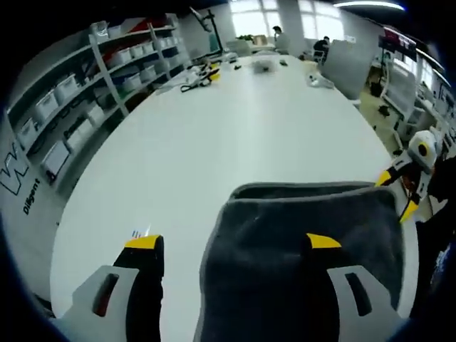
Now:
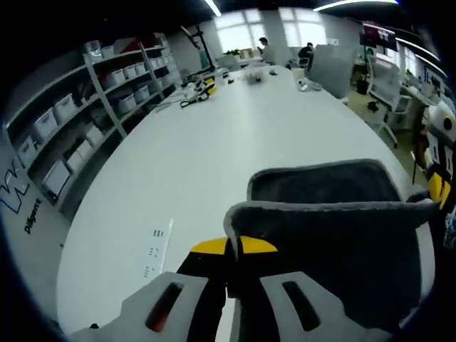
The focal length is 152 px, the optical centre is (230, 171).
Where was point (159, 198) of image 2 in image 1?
[143, 195]
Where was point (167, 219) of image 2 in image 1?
[147, 220]
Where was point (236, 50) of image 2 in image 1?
[250, 36]
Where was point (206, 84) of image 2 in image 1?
[211, 68]
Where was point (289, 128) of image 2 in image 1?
[291, 130]
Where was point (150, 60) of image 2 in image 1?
[159, 40]
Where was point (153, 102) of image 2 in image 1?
[159, 82]
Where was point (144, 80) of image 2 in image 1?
[152, 60]
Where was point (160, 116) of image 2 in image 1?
[160, 100]
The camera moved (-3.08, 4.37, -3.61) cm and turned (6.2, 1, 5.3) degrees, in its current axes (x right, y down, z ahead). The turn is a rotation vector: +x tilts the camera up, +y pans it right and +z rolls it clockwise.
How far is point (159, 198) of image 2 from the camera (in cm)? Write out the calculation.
Same point in image 1: (143, 195)
Lens distortion: too large to triangulate
Depth ≈ 33.8 cm
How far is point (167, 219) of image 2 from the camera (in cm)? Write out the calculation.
Same point in image 1: (147, 220)
Lens distortion: too large to triangulate
Depth ≈ 28.8 cm
